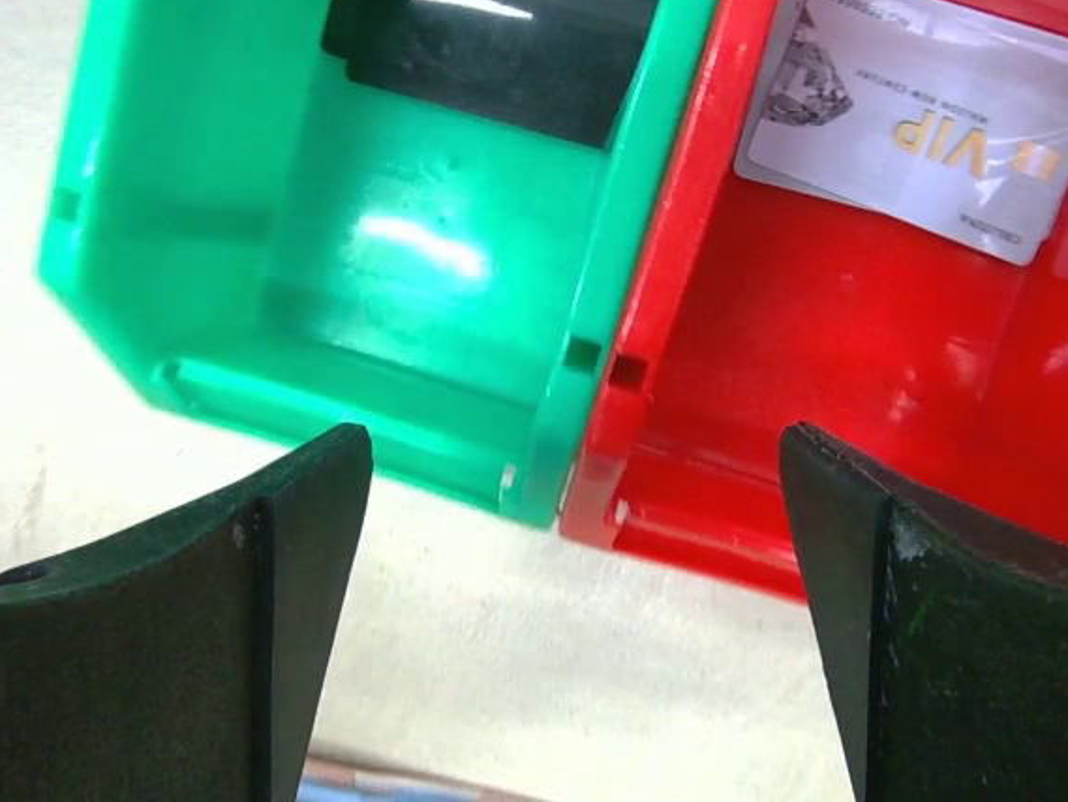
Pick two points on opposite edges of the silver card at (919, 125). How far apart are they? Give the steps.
True size ≈ 5.9 cm
Edges: (890, 217), (958, 6)
Size in pixels = √((958 - 890)² + (217 - 6)²) = 222 px
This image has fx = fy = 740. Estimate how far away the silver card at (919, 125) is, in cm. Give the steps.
Distance from the camera = focal length × true size / size in pixels = 740 × 5.9 / 222 = 19.7 cm
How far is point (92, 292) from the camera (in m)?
0.158
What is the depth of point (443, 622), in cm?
24.1
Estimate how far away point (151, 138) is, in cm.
16.1
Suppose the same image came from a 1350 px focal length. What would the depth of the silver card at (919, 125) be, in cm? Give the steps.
Distance from the camera = focal length × true size / size in pixels = 1350 × 5.9 / 222 = 35.9 cm
